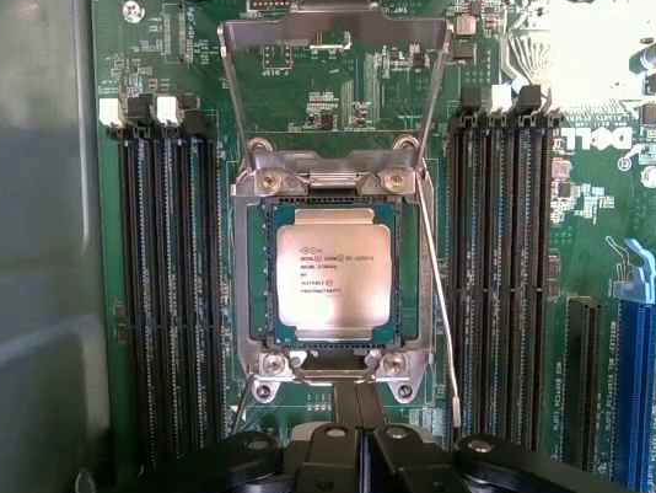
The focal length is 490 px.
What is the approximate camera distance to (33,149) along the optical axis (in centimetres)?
14.9

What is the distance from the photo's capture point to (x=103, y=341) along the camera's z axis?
19.0cm

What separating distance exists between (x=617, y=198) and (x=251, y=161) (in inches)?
5.46

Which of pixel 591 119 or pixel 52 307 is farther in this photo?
pixel 591 119

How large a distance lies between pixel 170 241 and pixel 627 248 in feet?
0.573

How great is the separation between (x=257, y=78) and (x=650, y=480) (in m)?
0.221

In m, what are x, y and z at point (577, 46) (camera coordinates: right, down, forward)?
(0.092, -0.074, 0.181)

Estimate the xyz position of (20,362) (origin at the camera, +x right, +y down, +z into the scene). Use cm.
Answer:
(-9.3, 3.5, 14.2)

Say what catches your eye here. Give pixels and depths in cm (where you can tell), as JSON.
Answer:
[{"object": "cpu cover", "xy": [327, 25], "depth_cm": 12.5}, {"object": "thin wire locking lever", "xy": [455, 401]}, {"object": "grey case wall", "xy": [7, 269], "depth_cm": 13.5}]

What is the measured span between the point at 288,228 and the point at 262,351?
4.9 cm

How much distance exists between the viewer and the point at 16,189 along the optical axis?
0.140 m

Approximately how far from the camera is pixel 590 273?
187 mm

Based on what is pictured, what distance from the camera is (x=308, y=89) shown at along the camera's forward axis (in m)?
0.183

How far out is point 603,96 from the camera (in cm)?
18.3

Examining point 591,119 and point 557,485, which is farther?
point 591,119

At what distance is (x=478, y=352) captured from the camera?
0.186 metres

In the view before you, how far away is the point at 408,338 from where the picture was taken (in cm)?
18.6

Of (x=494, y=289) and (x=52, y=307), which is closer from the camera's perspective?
(x=52, y=307)
